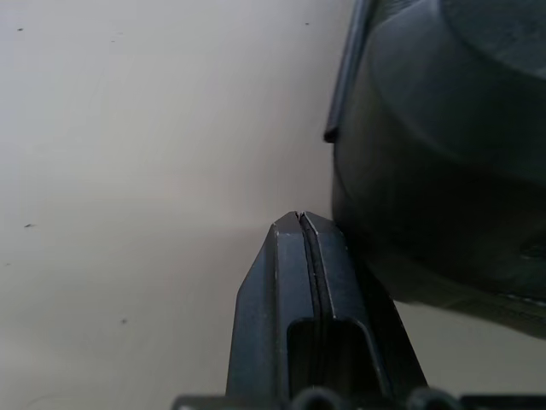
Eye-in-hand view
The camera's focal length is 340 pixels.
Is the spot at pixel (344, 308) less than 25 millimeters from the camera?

Nope.

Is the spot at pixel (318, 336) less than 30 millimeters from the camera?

Nope.

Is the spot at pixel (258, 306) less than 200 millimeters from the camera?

Yep.

